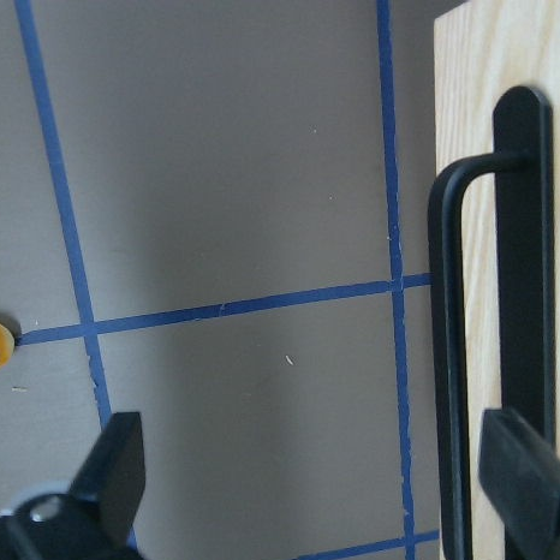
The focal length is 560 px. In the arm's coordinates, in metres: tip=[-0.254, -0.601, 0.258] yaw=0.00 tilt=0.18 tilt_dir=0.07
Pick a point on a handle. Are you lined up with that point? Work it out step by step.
Handle: at (520, 156)
Where the gripper would land: (231, 271)
Gap right in the picture ≈ 0.091 m
Gap up in the picture ≈ 0.074 m
Picture right, in the arm's axes = (cos(yaw), sin(yaw)) = (cos(0.00), sin(0.00)) = (1.000, 0.000)
Picture up, in the arm's axes = (-sin(yaw), cos(yaw)) = (0.000, 1.000)
Move = gap right · picture right + gap up · picture up = 0.091 · (1.000, 0.000) + 0.074 · (0.000, 1.000) = (0.091, 0.074) m
Goal = tip + move = (-0.254, -0.601) + (0.091, 0.074) = (-0.163, -0.527) m
Distance to move = √(0.091² + 0.074²) = 0.117 m
Lined up (within 0.02 m)? 0.117 ≥ 0.02, so no
